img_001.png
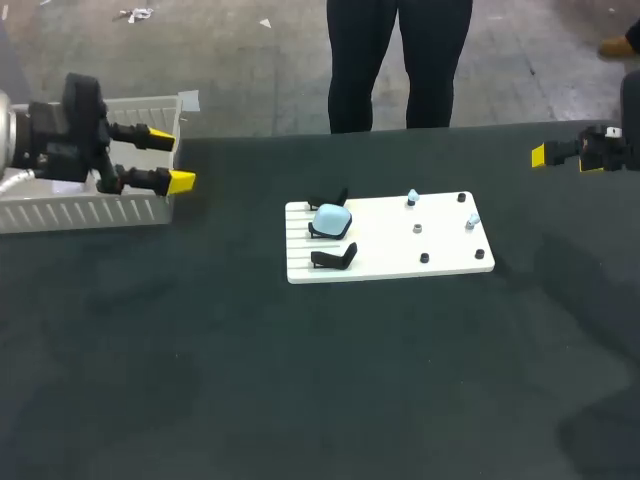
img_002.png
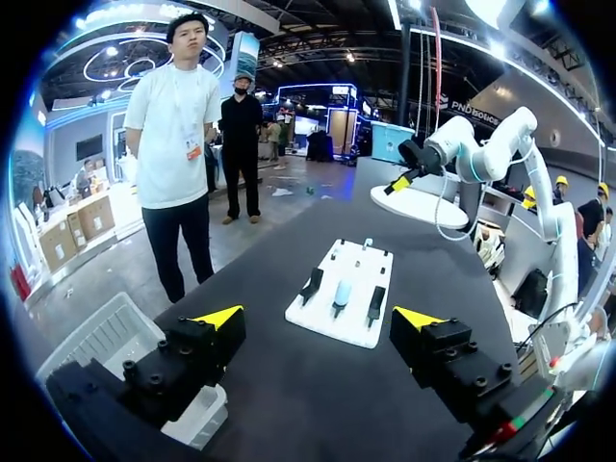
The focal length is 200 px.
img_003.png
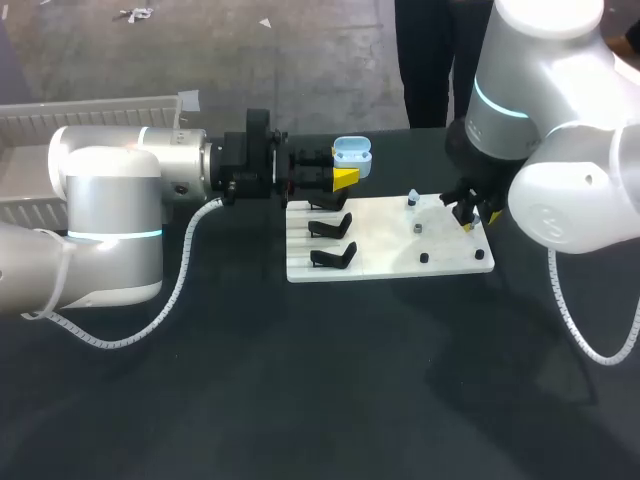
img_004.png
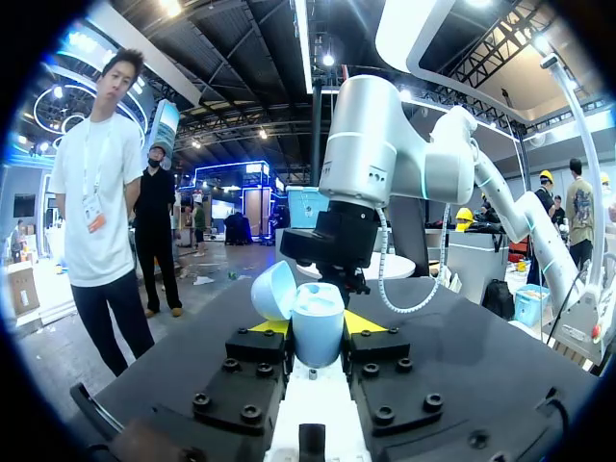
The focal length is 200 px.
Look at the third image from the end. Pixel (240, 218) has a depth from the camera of 7.4 feet.
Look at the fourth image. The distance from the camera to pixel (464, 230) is 5.7 feet.
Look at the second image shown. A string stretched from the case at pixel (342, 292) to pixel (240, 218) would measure 7.2 feet.
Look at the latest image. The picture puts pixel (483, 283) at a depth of 4.7 feet.
